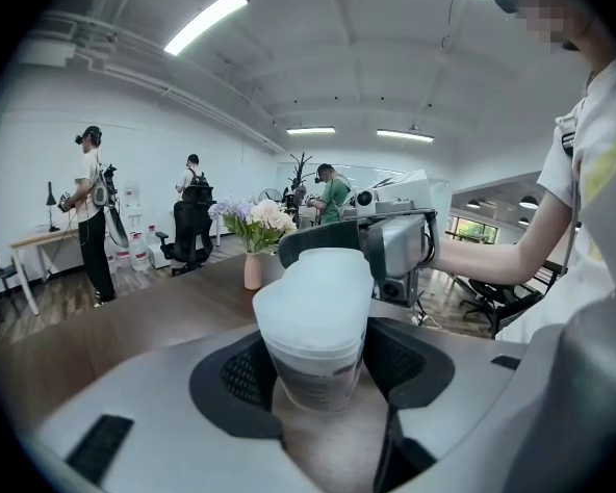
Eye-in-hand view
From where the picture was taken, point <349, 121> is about 3.52 m away.
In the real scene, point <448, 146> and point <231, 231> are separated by 5.54 m, point to point.
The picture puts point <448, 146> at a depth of 2.94 m.
